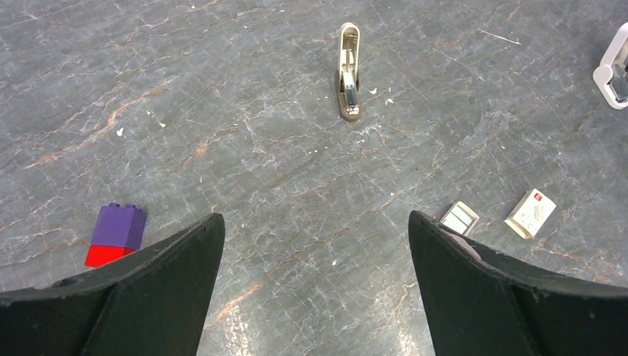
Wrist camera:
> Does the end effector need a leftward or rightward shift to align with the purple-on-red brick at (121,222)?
left
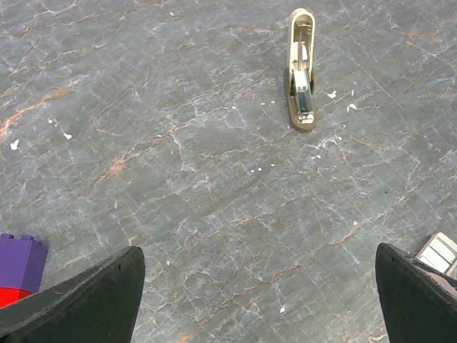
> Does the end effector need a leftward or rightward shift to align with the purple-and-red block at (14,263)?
left
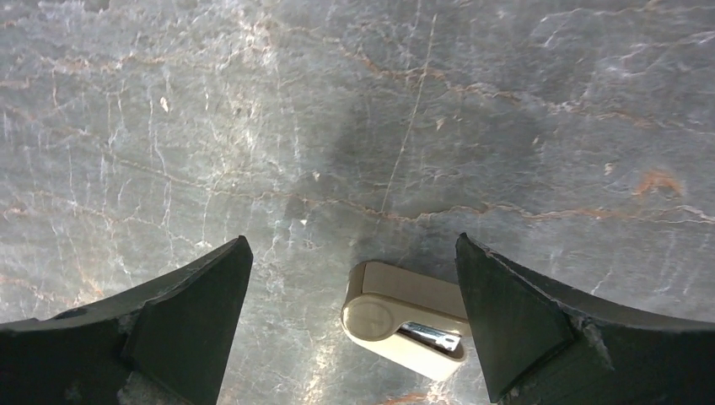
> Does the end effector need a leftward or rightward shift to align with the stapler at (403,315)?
right
